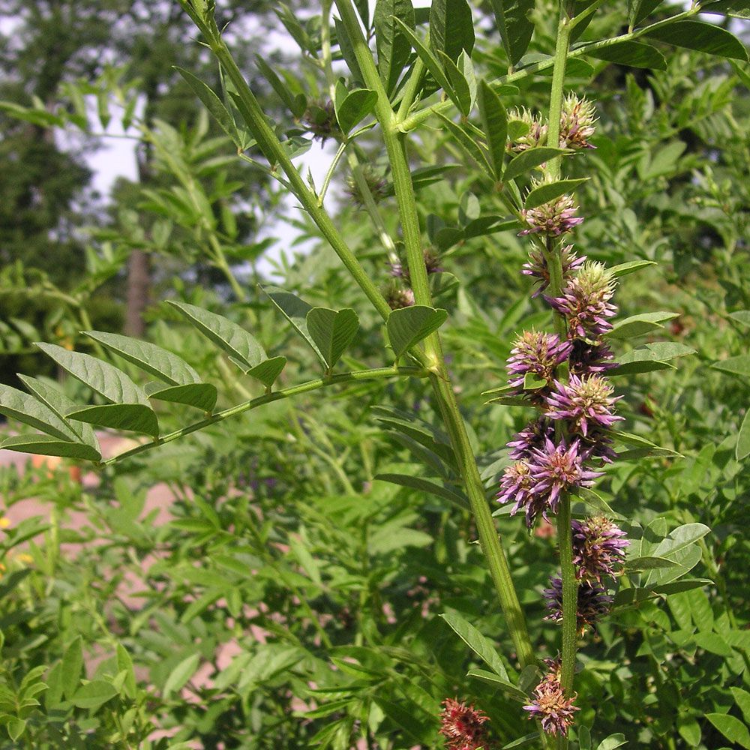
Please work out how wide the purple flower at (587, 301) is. 2.0 cm
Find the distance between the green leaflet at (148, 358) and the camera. 36.8 cm
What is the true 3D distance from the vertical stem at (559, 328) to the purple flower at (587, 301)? 1.3 cm
